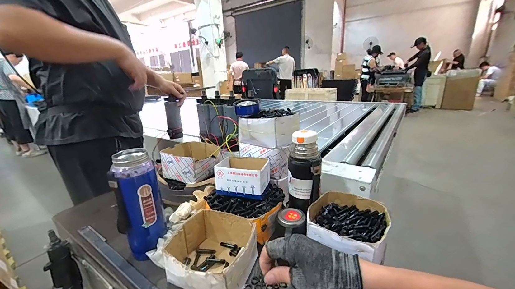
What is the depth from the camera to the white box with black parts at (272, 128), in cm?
61.7
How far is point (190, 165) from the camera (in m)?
0.67
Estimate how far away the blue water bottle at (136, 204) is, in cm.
45.1
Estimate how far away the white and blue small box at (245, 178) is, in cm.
53.7
